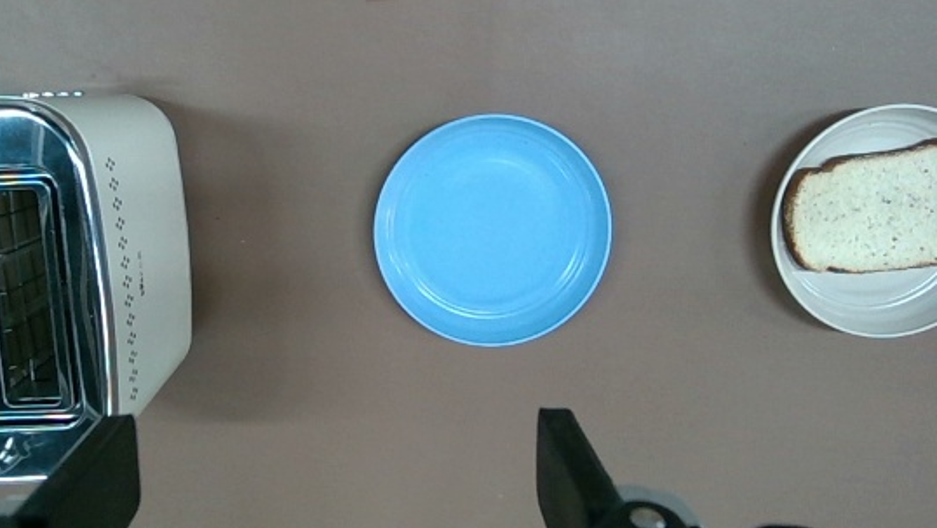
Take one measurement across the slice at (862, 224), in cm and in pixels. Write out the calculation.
True span ≈ 9.8 cm
Edge pixels: (857, 156), (866, 270)
Span in the image = √((866 − 857)² + (270 − 156)²) = 114 px
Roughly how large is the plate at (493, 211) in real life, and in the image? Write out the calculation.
True span ≈ 19.7 cm
Edge pixels: (375, 230), (610, 230)
Span in the image = 610 − 375 = 235 px
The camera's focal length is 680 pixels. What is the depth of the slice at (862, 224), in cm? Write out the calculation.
Distance = focal length × true span ÷ span in the image = 680 × 9.8 ÷ 114 = 58.5 cm
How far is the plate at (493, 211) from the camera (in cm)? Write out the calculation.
Distance = focal length × true span ÷ span in the image = 680 × 19.7 ÷ 235 = 57.0 cm
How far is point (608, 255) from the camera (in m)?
0.566
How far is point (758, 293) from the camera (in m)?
0.588
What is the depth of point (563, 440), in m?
0.131
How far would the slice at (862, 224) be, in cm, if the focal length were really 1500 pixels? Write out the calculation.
Distance = focal length × true span ÷ span in the image = 1500 × 9.8 ÷ 114 = 128.9 cm
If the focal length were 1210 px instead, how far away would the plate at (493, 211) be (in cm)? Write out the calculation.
Distance = focal length × true span ÷ span in the image = 1210 × 19.7 ÷ 235 = 101.4 cm
